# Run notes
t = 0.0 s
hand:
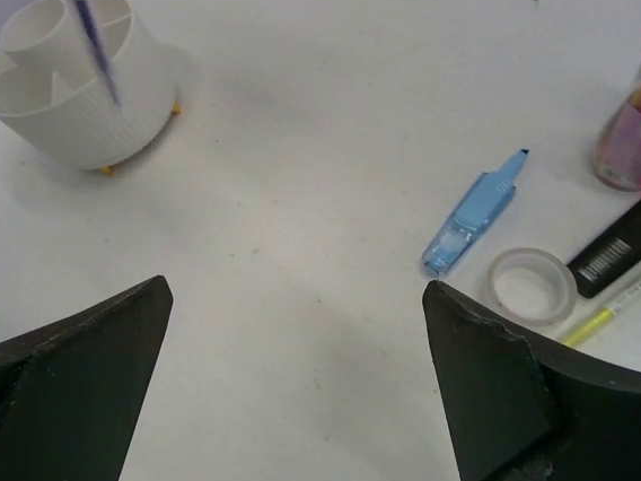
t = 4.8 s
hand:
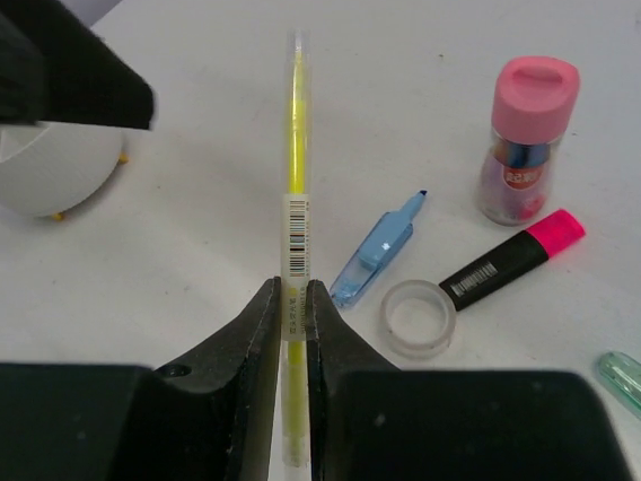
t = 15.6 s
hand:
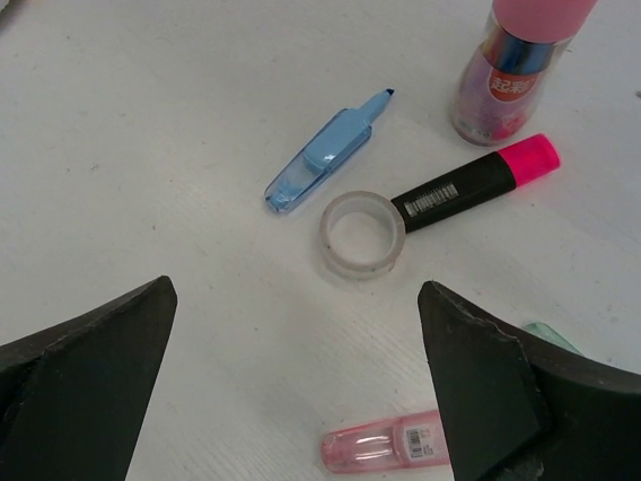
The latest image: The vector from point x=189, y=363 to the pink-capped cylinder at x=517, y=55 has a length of 9.5 inches.
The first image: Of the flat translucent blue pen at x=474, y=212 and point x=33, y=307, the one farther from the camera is point x=33, y=307.
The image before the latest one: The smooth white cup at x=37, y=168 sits 15.0 inches from the camera.
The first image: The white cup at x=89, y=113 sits 13.7 inches from the camera.
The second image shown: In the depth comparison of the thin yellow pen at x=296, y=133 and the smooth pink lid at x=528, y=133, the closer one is the thin yellow pen.
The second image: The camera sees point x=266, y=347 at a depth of 4.0 inches.
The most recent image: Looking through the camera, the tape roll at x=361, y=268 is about 10.0 inches away.
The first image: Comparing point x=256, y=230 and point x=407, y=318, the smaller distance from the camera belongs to point x=407, y=318.
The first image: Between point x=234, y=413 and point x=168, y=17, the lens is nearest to point x=234, y=413.
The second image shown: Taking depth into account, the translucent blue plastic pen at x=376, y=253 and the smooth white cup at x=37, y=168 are 12.0 inches apart.
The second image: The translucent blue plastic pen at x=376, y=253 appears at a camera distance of 13.1 inches.
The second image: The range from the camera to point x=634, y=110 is 14.1 inches.
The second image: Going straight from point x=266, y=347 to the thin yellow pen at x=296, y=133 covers 2.9 inches.
